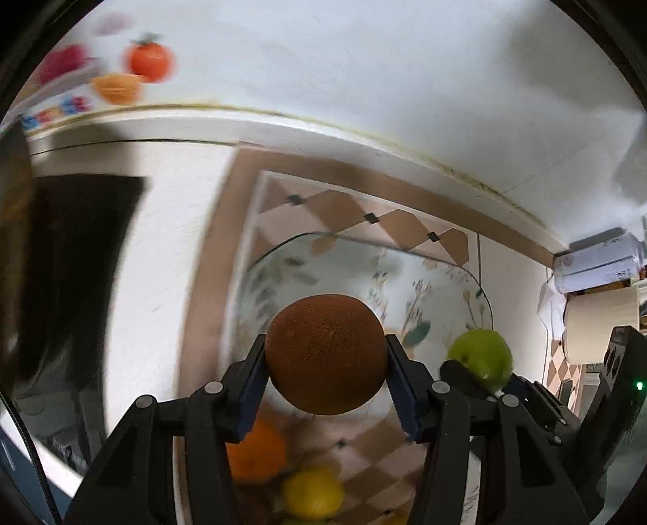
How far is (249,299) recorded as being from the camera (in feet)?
0.750

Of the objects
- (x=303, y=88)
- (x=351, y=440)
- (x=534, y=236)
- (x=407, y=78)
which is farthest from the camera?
(x=534, y=236)

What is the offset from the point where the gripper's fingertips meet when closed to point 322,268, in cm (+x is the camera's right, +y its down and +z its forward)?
(0.0, -4.0, 10.9)

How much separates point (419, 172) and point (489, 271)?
177 millimetres

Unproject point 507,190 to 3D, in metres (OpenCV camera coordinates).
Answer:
(0.262, -0.118, 0.265)

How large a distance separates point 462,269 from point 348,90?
241 mm

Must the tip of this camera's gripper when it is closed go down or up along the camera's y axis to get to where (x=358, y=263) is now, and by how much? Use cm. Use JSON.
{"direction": "up", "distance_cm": 4.4}

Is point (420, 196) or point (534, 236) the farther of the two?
point (534, 236)

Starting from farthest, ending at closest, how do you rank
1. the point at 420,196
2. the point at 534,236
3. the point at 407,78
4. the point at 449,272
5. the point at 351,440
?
the point at 534,236
the point at 420,196
the point at 449,272
the point at 351,440
the point at 407,78

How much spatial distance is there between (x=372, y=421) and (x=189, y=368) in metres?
0.197

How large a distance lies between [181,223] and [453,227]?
33.6cm

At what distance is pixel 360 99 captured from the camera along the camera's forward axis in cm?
19.8

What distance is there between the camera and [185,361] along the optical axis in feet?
0.664

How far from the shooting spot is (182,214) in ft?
0.751

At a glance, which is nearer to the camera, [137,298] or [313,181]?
[137,298]

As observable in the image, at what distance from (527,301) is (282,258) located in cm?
40.6

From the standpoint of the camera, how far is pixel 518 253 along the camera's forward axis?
33.0cm

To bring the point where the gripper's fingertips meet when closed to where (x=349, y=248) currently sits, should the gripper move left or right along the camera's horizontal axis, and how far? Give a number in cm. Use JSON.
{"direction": "right", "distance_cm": 2.7}

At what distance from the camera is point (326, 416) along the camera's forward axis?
221mm

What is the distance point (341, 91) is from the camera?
0.192 metres

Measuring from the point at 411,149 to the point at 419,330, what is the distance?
21.1 cm

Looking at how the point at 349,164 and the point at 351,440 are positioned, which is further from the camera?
the point at 349,164

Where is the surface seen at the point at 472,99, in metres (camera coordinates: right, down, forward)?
(0.140, -0.163, 0.157)

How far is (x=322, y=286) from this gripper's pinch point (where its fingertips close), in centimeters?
10.9

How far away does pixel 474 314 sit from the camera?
26.7cm

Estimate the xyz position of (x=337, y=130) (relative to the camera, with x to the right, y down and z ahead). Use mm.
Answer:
(15, -158, 240)

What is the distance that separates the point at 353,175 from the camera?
0.280 meters
